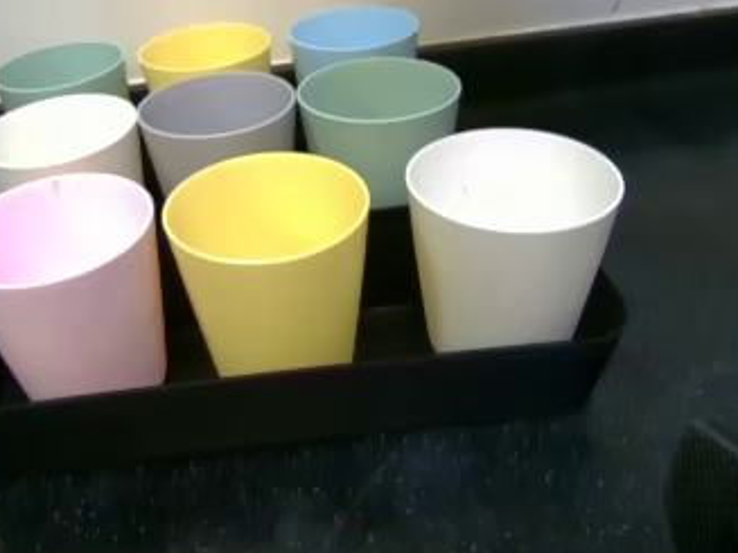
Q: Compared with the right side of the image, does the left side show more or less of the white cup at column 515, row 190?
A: Less.
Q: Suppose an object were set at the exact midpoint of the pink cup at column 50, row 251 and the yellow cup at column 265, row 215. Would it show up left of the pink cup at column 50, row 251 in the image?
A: No.
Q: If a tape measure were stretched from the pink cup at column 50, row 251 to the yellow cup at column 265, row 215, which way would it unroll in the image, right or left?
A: Right.
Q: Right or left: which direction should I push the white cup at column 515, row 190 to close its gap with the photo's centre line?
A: Left.
